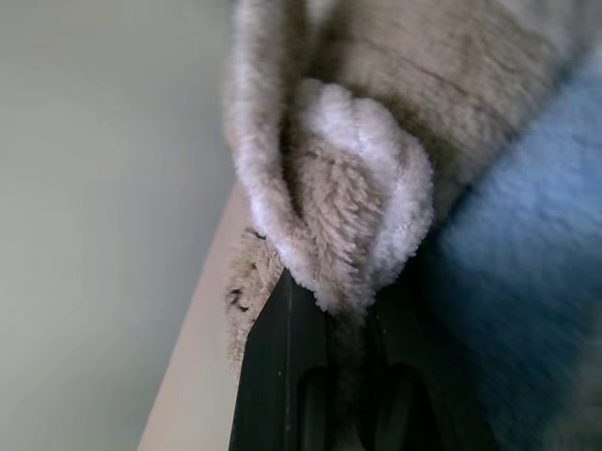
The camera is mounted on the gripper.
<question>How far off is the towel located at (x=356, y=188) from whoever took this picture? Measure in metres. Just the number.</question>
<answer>0.064</answer>
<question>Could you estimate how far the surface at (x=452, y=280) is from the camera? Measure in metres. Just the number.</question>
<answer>0.071</answer>
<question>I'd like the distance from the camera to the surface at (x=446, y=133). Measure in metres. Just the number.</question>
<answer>0.072</answer>
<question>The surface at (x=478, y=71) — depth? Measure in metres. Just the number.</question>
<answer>0.070</answer>
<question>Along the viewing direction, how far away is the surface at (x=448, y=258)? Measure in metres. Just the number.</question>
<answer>0.072</answer>
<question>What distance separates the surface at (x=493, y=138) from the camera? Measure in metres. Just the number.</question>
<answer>0.071</answer>
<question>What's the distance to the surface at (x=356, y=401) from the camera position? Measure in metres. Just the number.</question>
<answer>0.066</answer>
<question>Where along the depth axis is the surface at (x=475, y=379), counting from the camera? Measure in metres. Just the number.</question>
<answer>0.064</answer>
